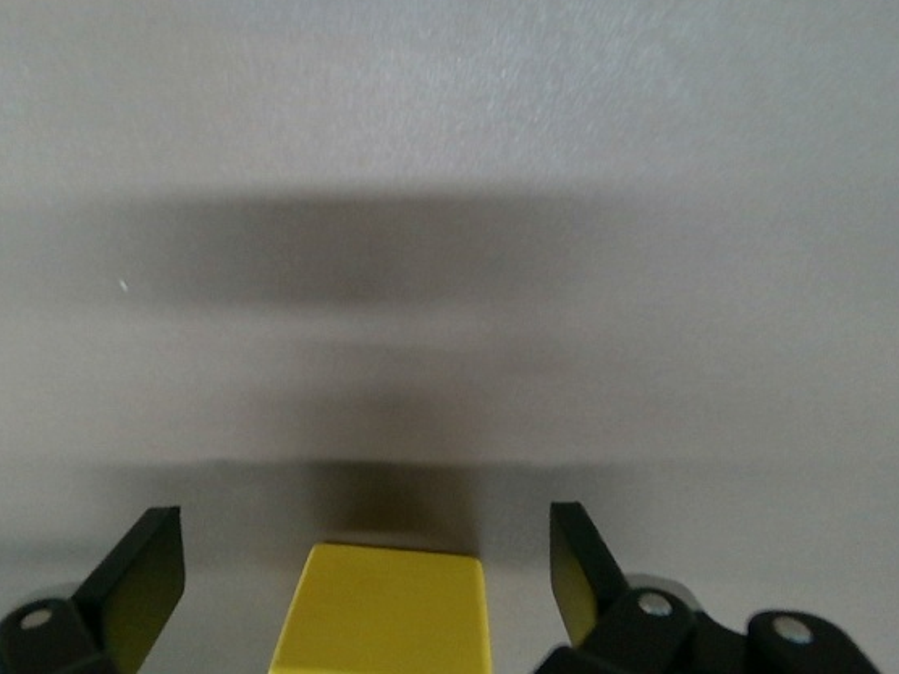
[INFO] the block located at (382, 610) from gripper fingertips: 2.3 centimetres.
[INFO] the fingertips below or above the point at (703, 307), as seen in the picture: Below.
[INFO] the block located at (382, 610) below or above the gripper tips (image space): Below.
